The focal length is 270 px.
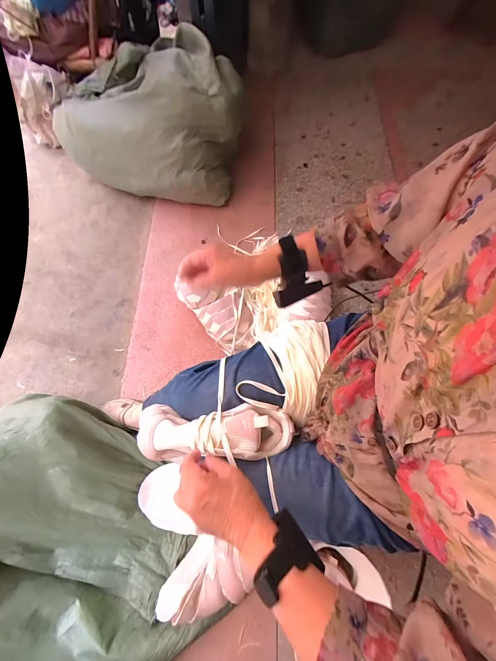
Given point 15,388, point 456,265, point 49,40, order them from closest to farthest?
point 456,265 → point 15,388 → point 49,40

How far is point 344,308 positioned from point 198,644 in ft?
3.371

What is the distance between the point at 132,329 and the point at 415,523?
92.9cm

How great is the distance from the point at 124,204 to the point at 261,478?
124.4 centimetres

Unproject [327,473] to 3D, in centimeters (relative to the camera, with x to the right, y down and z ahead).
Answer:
(11.5, 20.6, 38.4)

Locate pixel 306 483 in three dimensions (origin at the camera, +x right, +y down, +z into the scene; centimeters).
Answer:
(8.3, 21.7, 38.0)

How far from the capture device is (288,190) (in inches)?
46.72

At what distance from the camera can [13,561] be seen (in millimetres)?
598

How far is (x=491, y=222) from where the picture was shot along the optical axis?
168 mm

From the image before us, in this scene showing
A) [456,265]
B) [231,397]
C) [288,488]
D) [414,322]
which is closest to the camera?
[456,265]

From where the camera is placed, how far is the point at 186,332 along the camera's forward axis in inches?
37.14

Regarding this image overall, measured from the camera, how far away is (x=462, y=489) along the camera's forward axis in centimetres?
16.3

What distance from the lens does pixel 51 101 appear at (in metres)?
1.142

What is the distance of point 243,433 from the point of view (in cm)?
39.6

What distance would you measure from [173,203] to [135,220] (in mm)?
184

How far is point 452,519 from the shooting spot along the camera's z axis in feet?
0.554

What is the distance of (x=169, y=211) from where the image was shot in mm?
1123

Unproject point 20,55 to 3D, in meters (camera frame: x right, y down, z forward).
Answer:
(-0.900, -1.087, 1.056)

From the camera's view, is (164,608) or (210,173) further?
(210,173)

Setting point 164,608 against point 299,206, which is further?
point 299,206

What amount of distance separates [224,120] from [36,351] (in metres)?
1.065

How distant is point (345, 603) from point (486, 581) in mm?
123

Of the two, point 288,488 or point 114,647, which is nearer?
point 288,488
